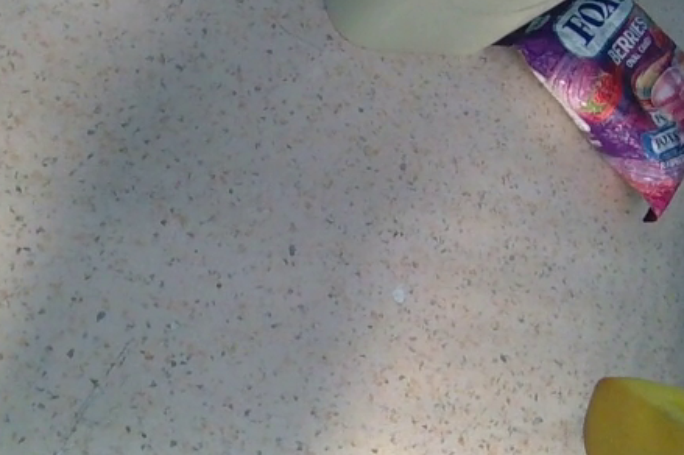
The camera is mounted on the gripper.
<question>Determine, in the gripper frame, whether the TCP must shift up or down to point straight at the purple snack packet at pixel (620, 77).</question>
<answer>down</answer>
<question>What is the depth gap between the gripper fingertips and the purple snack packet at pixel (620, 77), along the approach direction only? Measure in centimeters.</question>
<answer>30.6</answer>
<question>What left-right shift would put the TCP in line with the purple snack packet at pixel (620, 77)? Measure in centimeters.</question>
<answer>21.1 right</answer>
